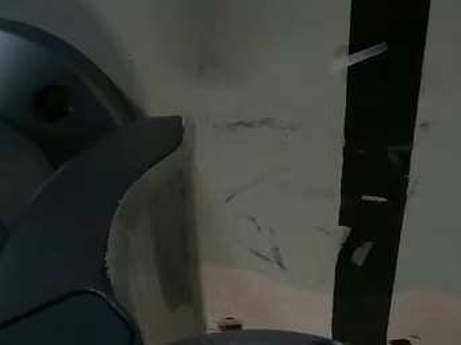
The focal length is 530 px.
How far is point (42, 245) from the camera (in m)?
0.083
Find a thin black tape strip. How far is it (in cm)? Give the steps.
Pixel: (383, 131)
Endpoints: (344, 128), (412, 135)
Size in pixels = sqrt((412 - 344)**2 + (135 - 128)**2) = 68 px
True size ~ 2.0 cm
Distance = focal length * true size / size in pixels = 530 * 2.0 / 68 = 15.6 cm
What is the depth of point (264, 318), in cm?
21.0
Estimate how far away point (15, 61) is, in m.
0.171
